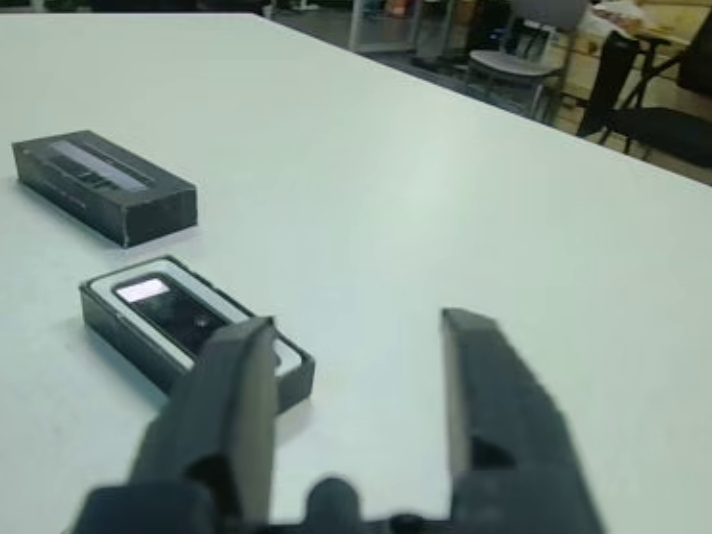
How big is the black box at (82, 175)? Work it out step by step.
True size ≈ 11.9 cm
Edges: (20, 142), (181, 228)
Size in pixels = √((181 − 20)² + (228 − 142)²) = 183 px
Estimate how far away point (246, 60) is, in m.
0.701
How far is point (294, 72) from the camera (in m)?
0.689
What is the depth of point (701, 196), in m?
0.544
